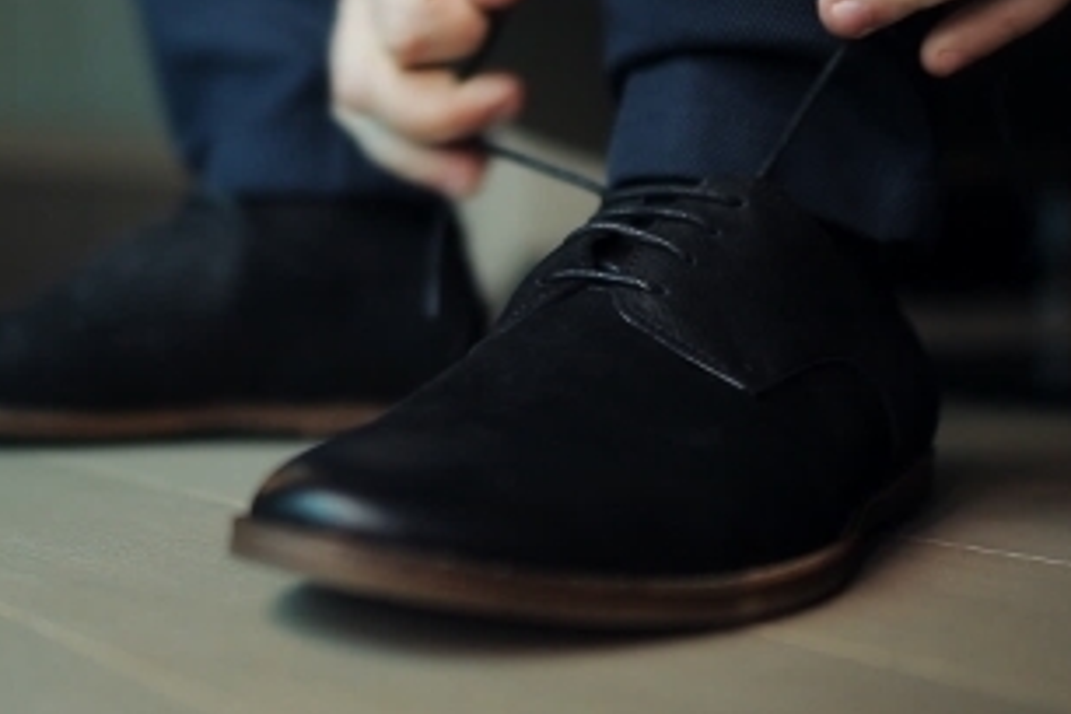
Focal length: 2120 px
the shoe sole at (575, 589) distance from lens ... 69.1 cm.
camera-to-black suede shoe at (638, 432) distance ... 74.9 cm.
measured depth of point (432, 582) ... 68.2 cm.
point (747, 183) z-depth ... 82.5 cm.
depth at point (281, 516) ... 70.2 cm.
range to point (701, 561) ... 71.3 cm.
